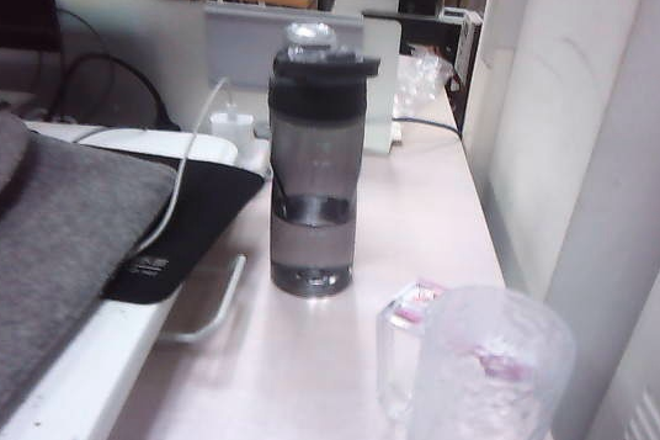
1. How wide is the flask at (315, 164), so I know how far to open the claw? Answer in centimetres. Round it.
7 cm
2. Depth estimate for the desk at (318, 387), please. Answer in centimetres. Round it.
38 cm
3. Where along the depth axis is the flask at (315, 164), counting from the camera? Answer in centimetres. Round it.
41 cm
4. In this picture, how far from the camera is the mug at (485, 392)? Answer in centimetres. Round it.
28 cm
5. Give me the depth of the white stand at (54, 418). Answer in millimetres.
267 mm
